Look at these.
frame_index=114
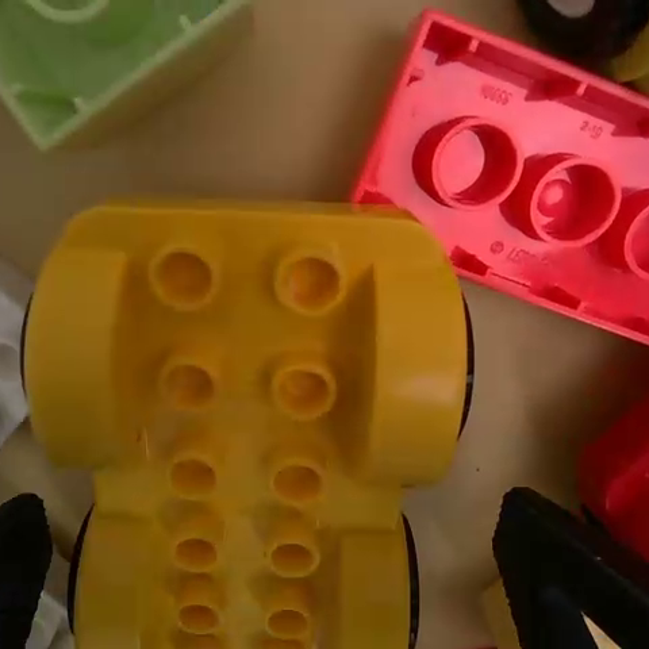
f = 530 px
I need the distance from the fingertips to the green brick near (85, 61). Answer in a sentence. It measures 79 millimetres.
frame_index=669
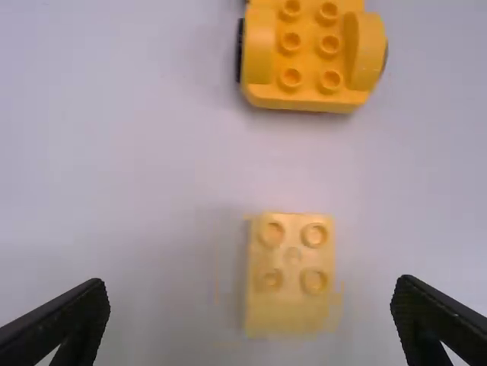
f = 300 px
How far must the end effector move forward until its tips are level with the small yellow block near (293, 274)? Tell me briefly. 12 millimetres from the fingertips.
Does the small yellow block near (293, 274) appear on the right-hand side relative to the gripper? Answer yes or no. yes
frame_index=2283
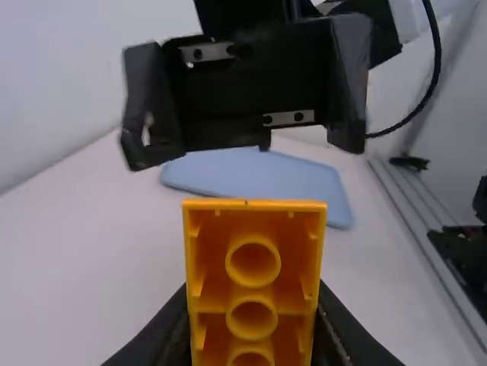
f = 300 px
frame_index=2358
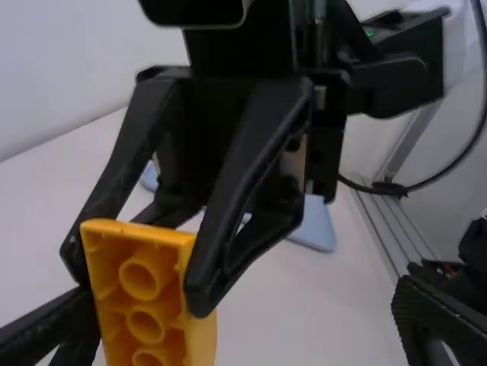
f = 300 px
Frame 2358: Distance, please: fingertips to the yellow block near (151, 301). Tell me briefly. About 31 millimetres straight-line.
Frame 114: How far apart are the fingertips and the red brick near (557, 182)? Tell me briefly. 74 millimetres.
